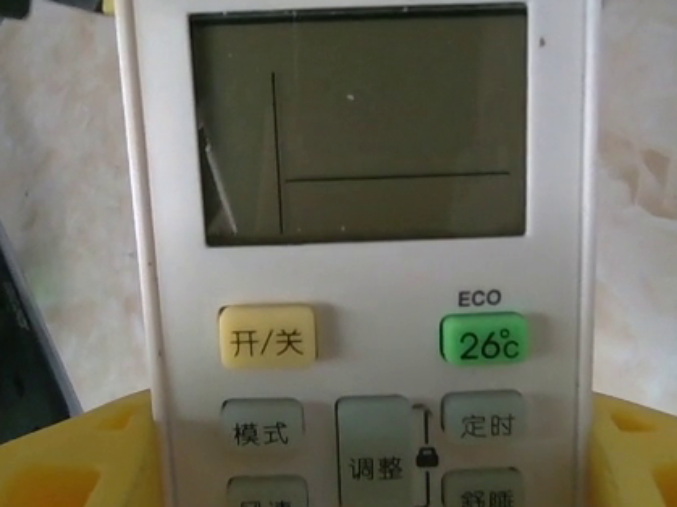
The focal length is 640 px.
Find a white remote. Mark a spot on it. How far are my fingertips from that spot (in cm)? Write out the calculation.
Where the fingertips would meet: pixel (356, 427), depth ~ 9.3 cm
White remote: pixel (353, 115), depth ~ 7.1 cm
Forward = object depth - fingertip depth = 7.1 - 9.3 = -2.2 cm
Right of the fingertips ~ -0.1 cm
Down from the fingertips ~ -4.3 cm
Distance = sqrt(forward**2 + right**2 + down**2) = sqrt((-2.2)**2 + (-0.1)**2 + (-4.3)**2) = 4.8 cm
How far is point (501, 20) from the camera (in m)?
0.069
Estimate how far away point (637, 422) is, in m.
0.081
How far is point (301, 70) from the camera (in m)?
0.071
